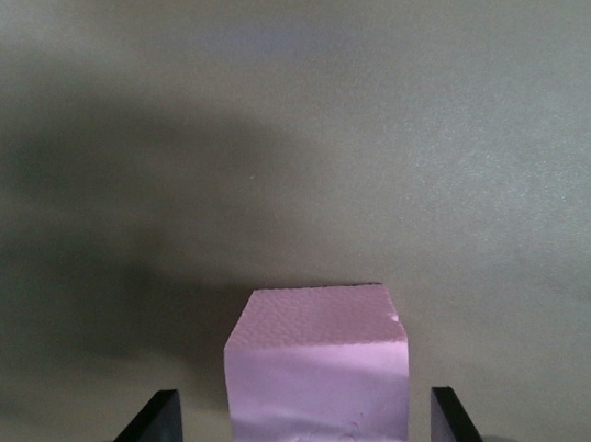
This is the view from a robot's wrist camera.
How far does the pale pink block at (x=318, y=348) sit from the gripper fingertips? 4.3 cm
